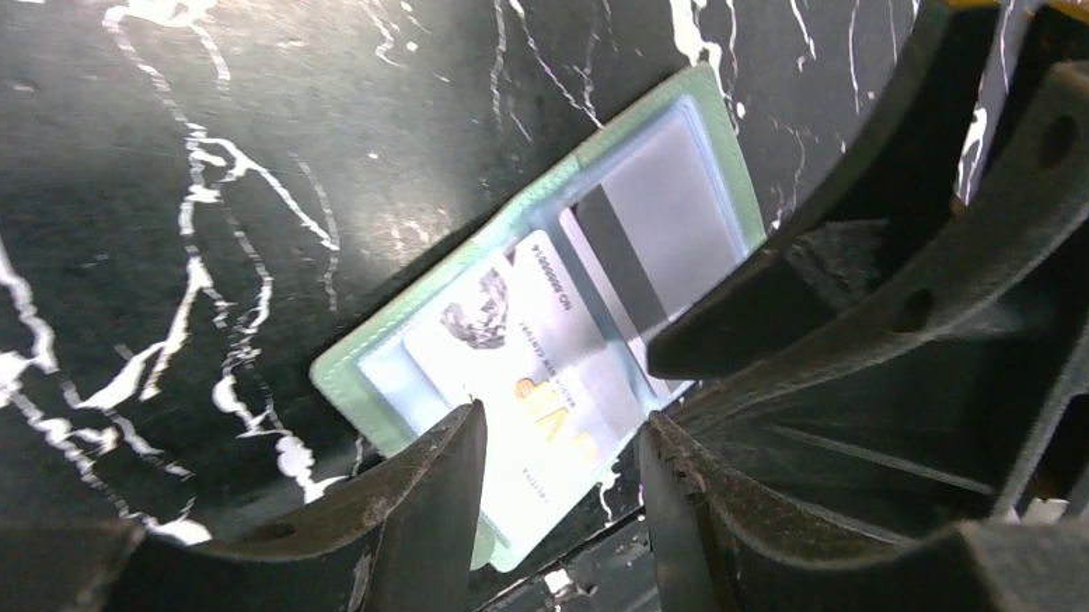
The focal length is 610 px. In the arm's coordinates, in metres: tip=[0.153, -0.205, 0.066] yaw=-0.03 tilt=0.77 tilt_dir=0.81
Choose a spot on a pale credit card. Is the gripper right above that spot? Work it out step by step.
Pale credit card: pixel (506, 346)
Where the gripper would land: (483, 362)
Error right in the image ≈ 0.008 m
Error up in the image ≈ 0.004 m
Image right, in the arm's axes = (cos(yaw), sin(yaw)) = (cos(-0.03), sin(-0.03)) = (1.000, -0.030)
Image up, in the arm's axes = (-sin(yaw), cos(yaw)) = (0.030, 1.000)
Move = error right * image right + error up * image up = 0.008 * (1.000, -0.030) + 0.004 * (0.030, 1.000) = (0.008, 0.004) m
Target = tip + move = (0.153, -0.205) + (0.008, 0.004) = (0.161, -0.201) m
Distance to move = sqrt(0.008^2 + 0.004^2) = 0.009 m
Lined up (within 0.02 m)? 0.009 < 0.02, so yes
